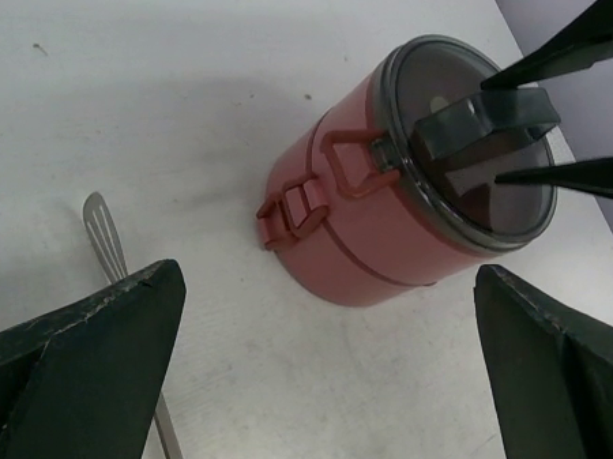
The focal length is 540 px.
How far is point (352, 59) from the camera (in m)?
0.52
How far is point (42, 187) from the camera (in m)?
0.32
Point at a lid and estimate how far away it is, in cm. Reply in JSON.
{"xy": [478, 135], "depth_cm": 27.6}
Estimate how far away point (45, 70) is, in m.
0.34
